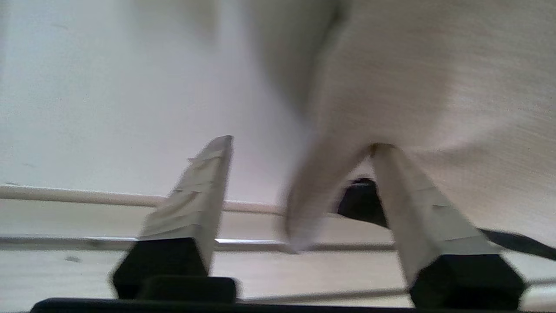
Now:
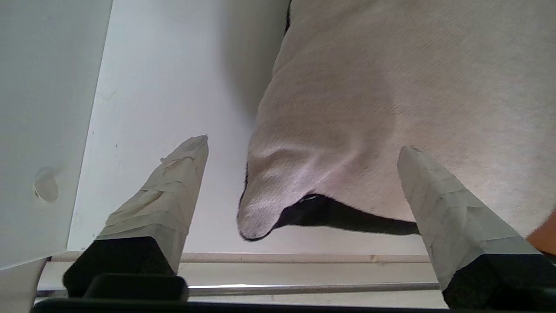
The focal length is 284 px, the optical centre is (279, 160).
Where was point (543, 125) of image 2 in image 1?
out of view
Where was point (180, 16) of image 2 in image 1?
out of view
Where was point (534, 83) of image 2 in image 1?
out of view
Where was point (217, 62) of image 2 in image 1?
out of view
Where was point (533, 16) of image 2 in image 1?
out of view
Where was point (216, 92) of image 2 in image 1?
out of view
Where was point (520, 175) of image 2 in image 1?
out of view
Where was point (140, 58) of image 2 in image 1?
out of view
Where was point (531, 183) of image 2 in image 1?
out of view
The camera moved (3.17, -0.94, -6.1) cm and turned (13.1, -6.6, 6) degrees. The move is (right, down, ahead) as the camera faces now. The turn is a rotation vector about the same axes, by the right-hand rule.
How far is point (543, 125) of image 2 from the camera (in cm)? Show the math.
In image 1: out of view, so can't triangulate
Estimated depth ≈ 19.0 cm
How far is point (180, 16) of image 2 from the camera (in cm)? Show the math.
In image 1: out of view, so can't triangulate
Estimated depth ≈ 26.1 cm
